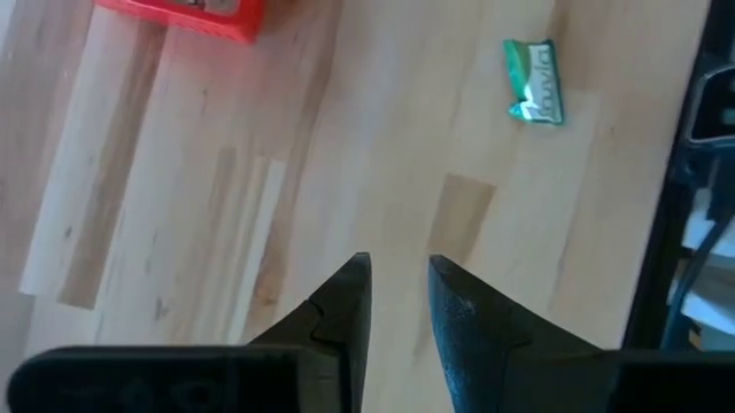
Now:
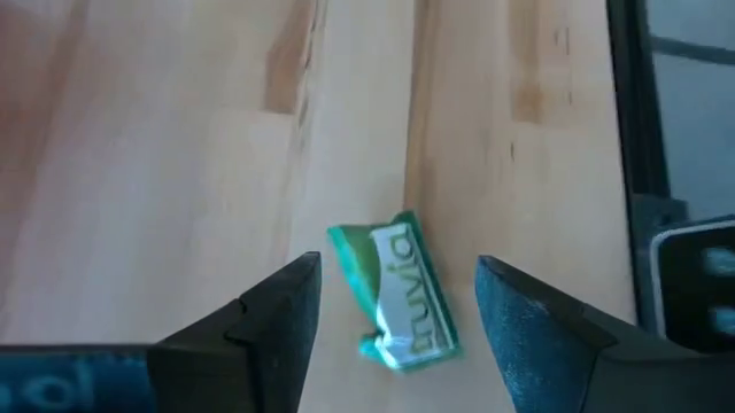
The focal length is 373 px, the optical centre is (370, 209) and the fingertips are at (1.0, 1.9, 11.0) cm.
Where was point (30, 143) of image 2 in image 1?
out of view
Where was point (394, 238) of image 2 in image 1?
[541, 51]
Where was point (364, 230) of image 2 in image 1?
[525, 44]
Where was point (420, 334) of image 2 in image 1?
[545, 107]
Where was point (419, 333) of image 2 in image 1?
[545, 106]
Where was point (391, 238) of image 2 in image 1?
[539, 51]
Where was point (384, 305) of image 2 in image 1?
[530, 84]
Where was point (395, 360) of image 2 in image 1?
[530, 115]
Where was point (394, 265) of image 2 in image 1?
[538, 66]
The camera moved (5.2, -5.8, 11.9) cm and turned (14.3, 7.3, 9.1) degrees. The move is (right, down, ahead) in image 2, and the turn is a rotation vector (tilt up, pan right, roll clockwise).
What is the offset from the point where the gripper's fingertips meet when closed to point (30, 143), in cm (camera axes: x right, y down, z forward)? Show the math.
In image 1: out of view, so can't triangulate
Depth ~ 12.4 cm
Right of the camera ~ -11.5 cm
Down from the camera ~ -2.2 cm
Offset = (right, down, depth) - fingertips = (-11.5, -2.2, 12.4) - (1.0, 1.9, 11.0) = (-12.5, -4.1, 1.4) cm
Between the fingers? no
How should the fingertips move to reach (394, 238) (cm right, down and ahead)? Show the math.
In image 1: (541, 51)
Lens distortion: small
Corrected for the turn = (541, 51) rotated by (-14.3, -7.3, -9.1) degrees = (460, 138)
Parallax in y = 138 - 238 = -100 px
Pixels from centre = 138 - 209 = -71 px
Depth = (focal length * move down - pixels from centre * move ahead) / parallax = (373 * (-5.8) - (-71) * 11.9) / (-100) = (-2163.4 - (-844.9)) / (-100) = -1318.5 / (-100) = 13.2 cm
Right of the camera = (x - centre x) * depth / focal length = (394 - 370) * 13.2 / 373 = 0.8 cm
Down from the camera = (y - centre y) * depth / focal length = (238 - 209) * 13.2 / 373 = 1.0 cm
Offset = (right, down, depth) - fingertips = (0.8, 1.0, 13.2) - (1.0, 1.9, 11.0) = (-0.2, -0.9, 2.2) cm
Between the fingers? no
